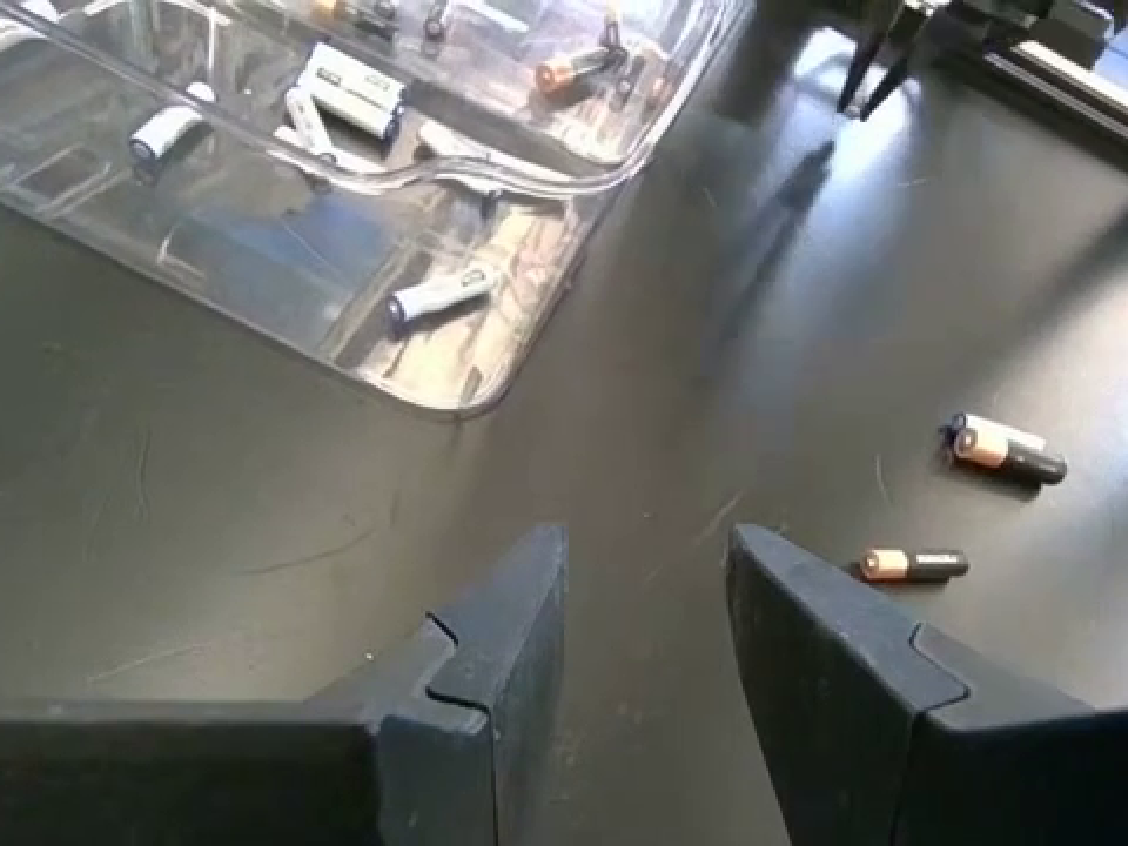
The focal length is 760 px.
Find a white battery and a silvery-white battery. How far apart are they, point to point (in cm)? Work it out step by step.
White battery: pixel (377, 121), depth ≈ 31.5 cm
Silvery-white battery: pixel (419, 301), depth ≈ 27.0 cm
Gap across the image ≈ 8.7 cm
Depth gap = 31.5 - 27.0 = 4.5 cm
Distance = sqrt(gap across the image^2 + depth gap^2) = sqrt(8.7^2 + 4.5^2) = 9.8 cm
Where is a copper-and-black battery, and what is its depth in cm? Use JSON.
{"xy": [889, 565], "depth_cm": 26.5}
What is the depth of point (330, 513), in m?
0.219
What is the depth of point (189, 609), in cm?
19.2
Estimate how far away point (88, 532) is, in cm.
19.5
